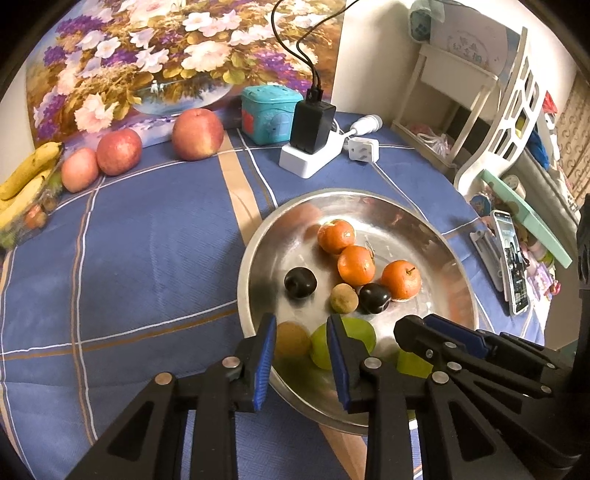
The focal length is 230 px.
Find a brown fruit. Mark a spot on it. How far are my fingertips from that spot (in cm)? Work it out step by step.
Where the fingertips would meet: pixel (298, 318), depth ≈ 13.1 cm
Brown fruit: pixel (292, 339), depth ≈ 16.2 cm
Forward = object depth - fingertip depth = 16.2 - 13.1 = 3.1 cm
Right of the fingertips ≈ -0.4 cm
Down from the fingertips ≈ 2.4 cm
Total distance = sqrt(forward^2 + right^2 + down^2) = sqrt(3.1^2 + (-0.4)^2 + 2.4^2) = 3.9 cm
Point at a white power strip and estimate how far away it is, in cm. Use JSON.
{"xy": [310, 157], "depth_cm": 26.9}
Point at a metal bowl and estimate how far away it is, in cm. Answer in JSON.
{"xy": [413, 232], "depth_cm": 23.8}
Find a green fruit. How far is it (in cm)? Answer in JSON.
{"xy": [320, 345], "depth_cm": 14.6}
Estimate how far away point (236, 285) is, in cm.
18.8
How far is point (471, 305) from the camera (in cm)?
18.2
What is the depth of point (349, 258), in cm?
19.0
